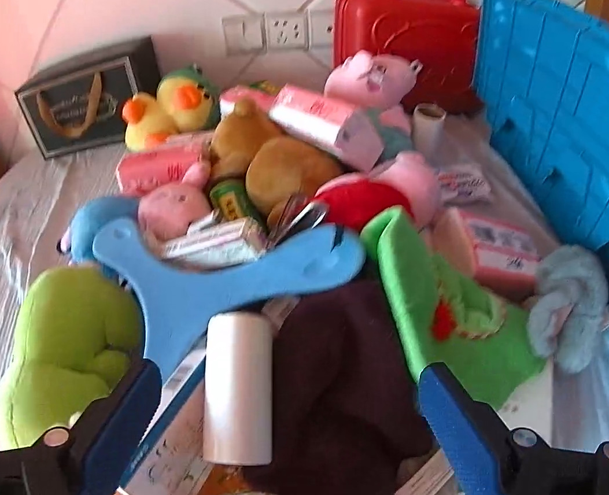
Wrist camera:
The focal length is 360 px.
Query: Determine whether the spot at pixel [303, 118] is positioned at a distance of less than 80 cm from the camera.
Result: yes
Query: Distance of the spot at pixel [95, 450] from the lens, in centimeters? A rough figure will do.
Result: 6 cm
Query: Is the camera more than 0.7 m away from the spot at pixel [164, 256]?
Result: no
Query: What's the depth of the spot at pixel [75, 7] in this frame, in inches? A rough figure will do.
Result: 18 in
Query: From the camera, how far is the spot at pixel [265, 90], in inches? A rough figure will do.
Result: 23 in
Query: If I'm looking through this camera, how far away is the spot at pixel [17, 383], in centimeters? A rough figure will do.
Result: 20 cm
